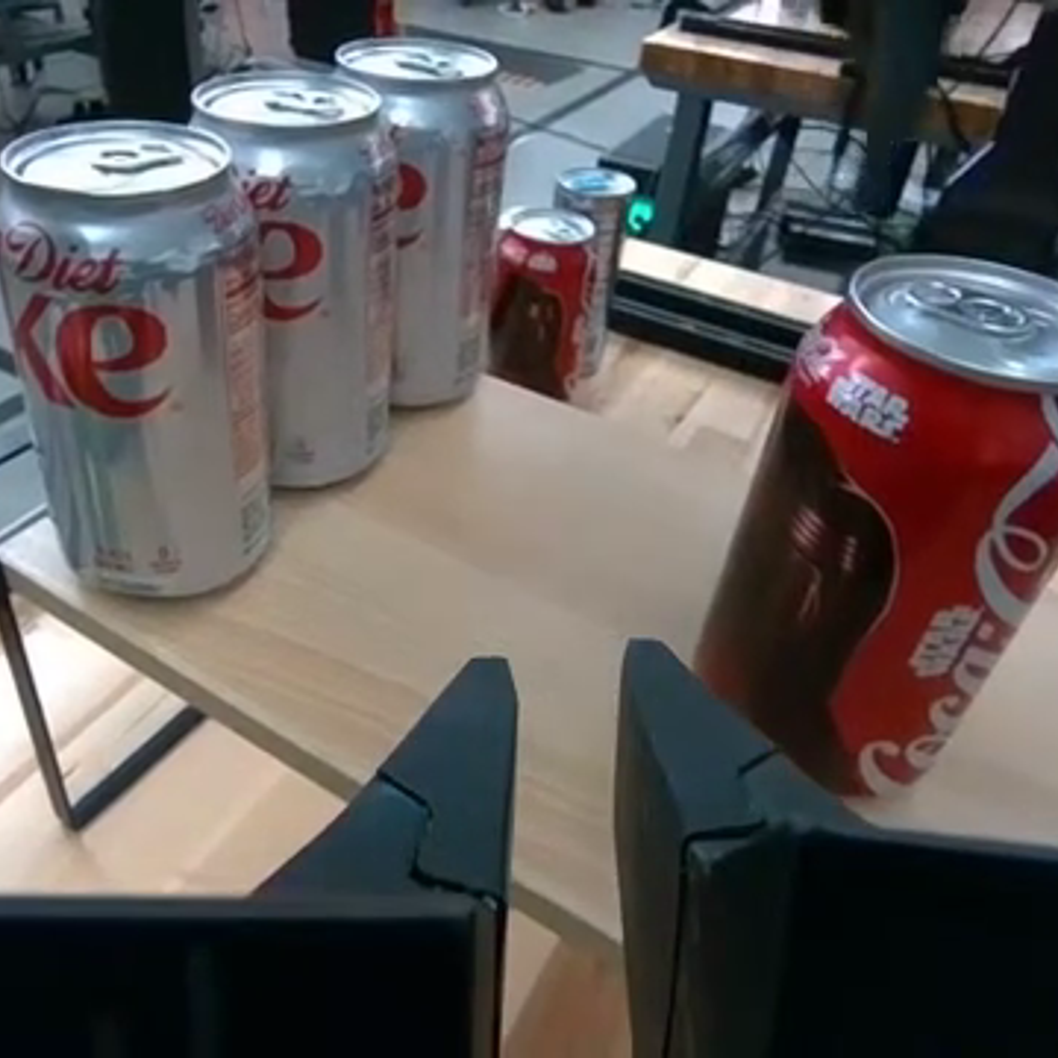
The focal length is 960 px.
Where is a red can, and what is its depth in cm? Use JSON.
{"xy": [921, 530], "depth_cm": 20.1}
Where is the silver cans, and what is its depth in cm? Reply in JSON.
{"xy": [260, 280], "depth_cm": 25.3}
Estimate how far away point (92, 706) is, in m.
0.44
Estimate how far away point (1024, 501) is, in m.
0.19
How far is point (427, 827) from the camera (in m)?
0.07
